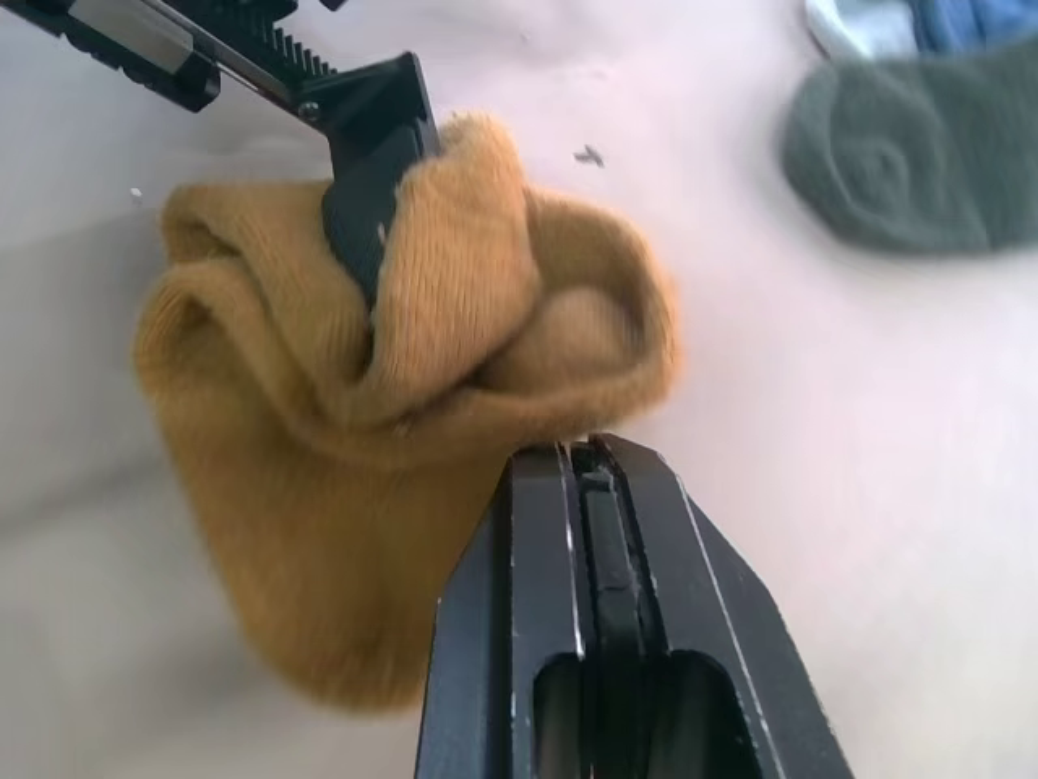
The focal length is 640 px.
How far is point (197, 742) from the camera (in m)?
0.098
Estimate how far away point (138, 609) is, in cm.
10.7
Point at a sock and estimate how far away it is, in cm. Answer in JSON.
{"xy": [391, 408], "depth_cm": 9.2}
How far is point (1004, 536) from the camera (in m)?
0.163
